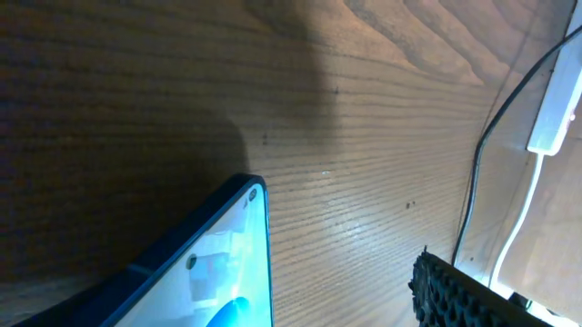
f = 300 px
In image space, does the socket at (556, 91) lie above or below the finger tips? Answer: above
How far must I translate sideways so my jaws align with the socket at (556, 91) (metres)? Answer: right 0.306 m
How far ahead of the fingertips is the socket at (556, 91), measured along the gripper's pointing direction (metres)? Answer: 0.273 m
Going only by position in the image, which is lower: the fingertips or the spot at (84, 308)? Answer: the spot at (84, 308)
